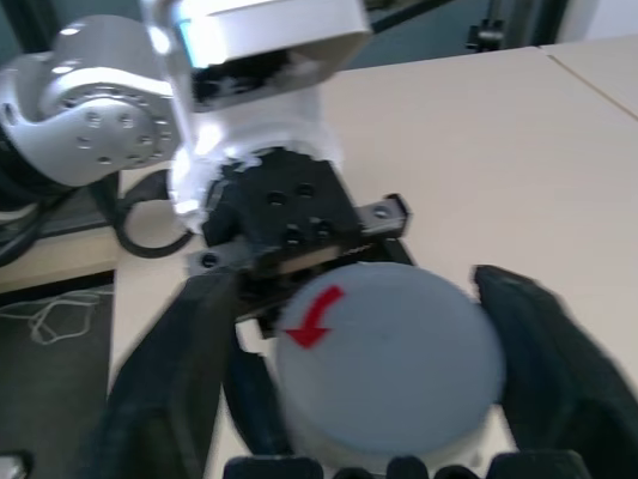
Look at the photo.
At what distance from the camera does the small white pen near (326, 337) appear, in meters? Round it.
No small white pen in this image
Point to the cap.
(392, 359)
